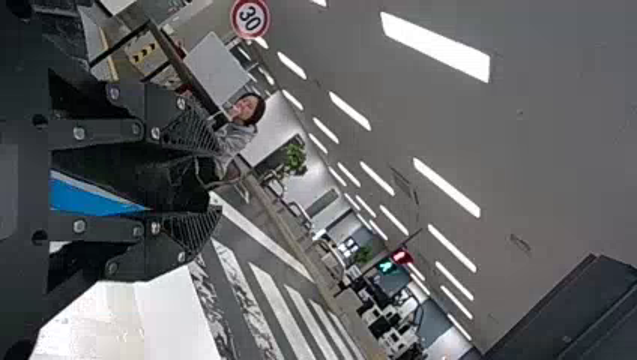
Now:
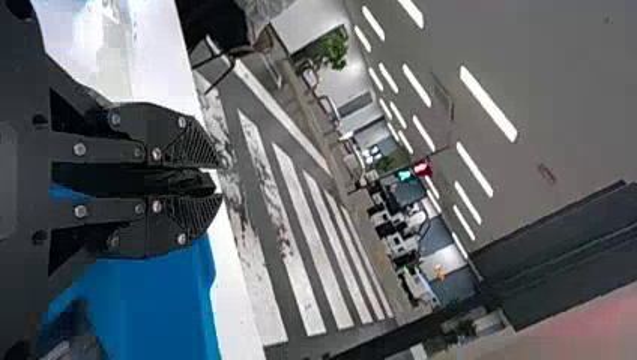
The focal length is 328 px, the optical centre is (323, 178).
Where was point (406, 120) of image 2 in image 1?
[374, 210]
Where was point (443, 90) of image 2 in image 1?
[403, 180]
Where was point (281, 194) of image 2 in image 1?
[267, 318]
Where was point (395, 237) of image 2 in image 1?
[392, 333]
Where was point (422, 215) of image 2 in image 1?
[413, 302]
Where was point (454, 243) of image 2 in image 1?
[453, 326]
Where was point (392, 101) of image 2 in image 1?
[357, 194]
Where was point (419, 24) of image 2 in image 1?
[367, 127]
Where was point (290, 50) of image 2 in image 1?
[252, 163]
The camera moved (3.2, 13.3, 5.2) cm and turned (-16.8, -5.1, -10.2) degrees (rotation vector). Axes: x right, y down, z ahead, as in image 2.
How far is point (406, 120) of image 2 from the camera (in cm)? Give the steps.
Match in image 1: (374, 210)
Lens distortion: small
With the camera's turn undone = (374, 210) rotated by (16.8, 5.1, 10.2) degrees = (407, 125)
Shift in y = 125 - 120 = 5 px, too small to triangulate
Depth: about 747.8 cm
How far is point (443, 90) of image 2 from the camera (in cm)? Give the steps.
Match in image 1: (403, 180)
Lens distortion: small
With the camera's turn undone = (403, 180) rotated by (16.8, 5.1, 10.2) degrees = (445, 99)
Shift in y = 99 - 90 = 9 px, too small to triangulate
Depth: about 552.9 cm
